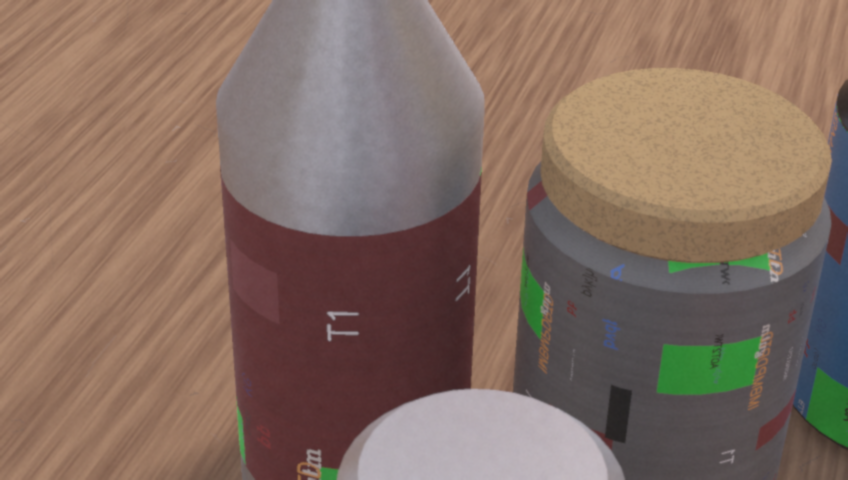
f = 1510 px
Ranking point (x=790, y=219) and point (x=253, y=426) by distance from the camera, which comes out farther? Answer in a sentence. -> That's point (x=253, y=426).
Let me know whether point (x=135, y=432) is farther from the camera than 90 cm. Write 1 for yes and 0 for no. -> 0
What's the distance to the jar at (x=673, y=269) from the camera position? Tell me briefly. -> Estimated at 35.2 cm.
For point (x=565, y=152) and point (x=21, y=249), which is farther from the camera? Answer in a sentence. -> Point (x=21, y=249) is deeper.
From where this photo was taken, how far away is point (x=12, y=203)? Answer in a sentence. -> That's 57.4 cm.
